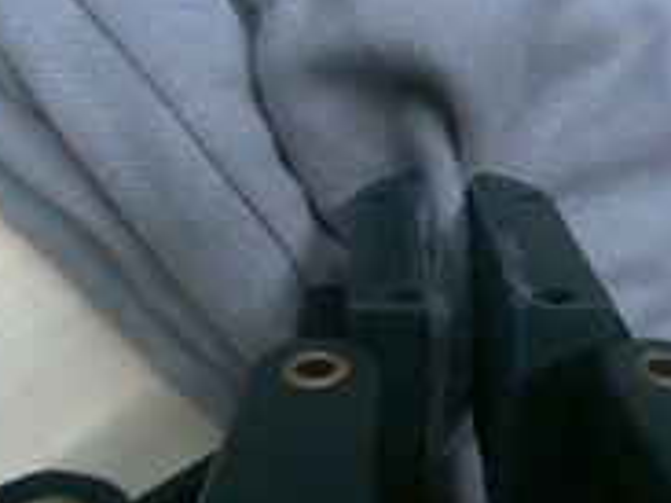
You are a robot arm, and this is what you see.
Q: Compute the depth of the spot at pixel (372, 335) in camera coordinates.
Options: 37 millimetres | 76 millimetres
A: 76 millimetres
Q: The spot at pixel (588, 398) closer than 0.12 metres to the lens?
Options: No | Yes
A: Yes
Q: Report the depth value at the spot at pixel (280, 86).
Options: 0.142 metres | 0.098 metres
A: 0.098 metres
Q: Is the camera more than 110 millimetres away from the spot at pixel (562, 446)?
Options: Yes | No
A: No
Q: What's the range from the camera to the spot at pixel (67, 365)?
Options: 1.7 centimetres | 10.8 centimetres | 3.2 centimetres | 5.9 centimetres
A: 10.8 centimetres
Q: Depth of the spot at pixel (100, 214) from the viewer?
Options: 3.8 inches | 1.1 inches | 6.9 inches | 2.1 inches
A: 3.8 inches
